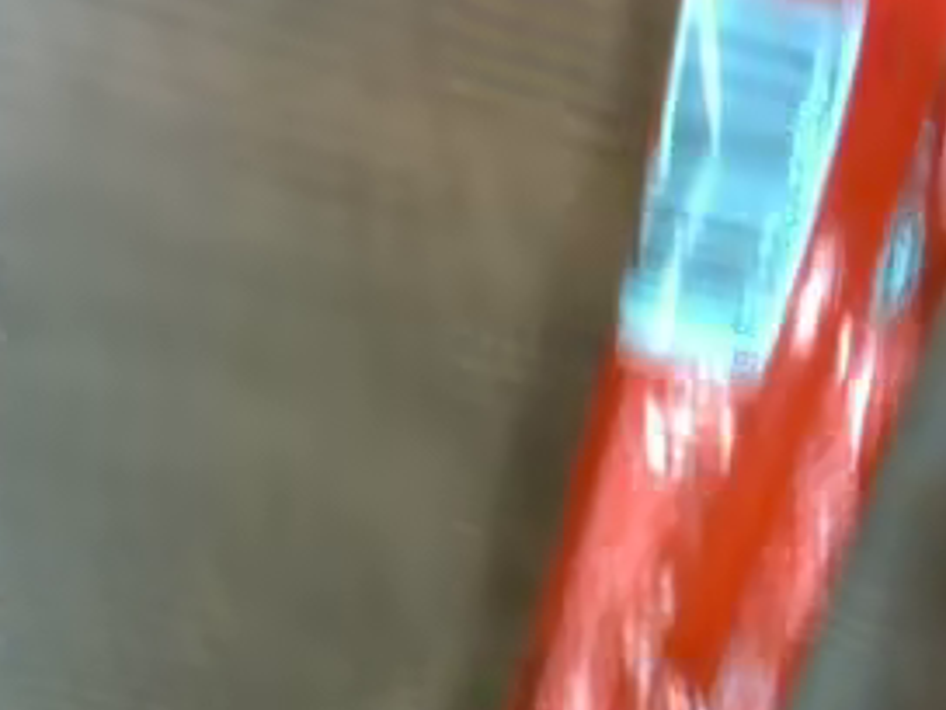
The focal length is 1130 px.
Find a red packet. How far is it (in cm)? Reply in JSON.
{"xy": [864, 15], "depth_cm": 9.6}
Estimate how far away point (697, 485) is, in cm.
10.9
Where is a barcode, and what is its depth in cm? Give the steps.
Pixel: (773, 22)
Endpoints: (656, 145), (823, 178)
Span in the image = sqrt((823 - 656)**2 + (178 - 145)**2) = 170 px
Real span ~ 1.5 cm
Distance from the camera = focal length * real span / span in the image = 1130 * 1.5 / 170 = 10.0 cm
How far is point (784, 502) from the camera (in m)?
0.110
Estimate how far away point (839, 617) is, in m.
0.123
